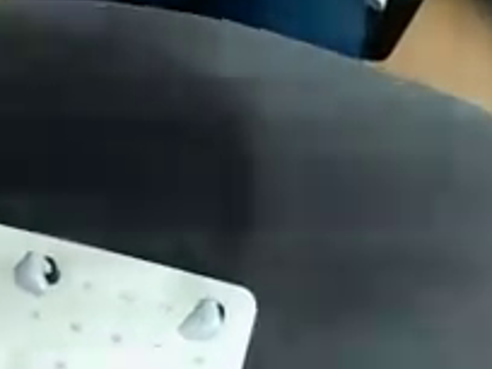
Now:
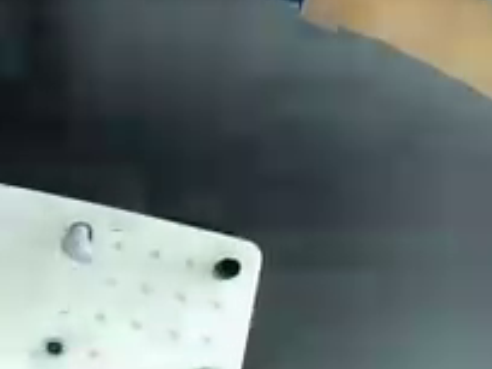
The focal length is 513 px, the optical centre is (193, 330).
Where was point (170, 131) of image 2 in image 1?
[161, 168]
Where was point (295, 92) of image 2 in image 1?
[307, 128]
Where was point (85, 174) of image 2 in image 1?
[65, 211]
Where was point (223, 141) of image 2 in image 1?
[220, 177]
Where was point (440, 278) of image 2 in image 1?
[488, 335]
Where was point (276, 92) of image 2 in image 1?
[284, 128]
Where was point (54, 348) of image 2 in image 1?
out of view
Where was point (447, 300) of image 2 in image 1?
out of view
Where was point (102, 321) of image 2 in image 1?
out of view
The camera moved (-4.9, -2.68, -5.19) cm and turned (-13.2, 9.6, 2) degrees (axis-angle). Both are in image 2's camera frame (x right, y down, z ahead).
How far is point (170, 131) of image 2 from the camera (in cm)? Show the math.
In image 1: (161, 168)
Lens distortion: too large to triangulate
Estimated depth ≈ 28.2 cm
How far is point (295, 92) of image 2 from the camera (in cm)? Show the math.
In image 1: (307, 128)
Lens distortion: too large to triangulate
Estimated depth ≈ 30.1 cm
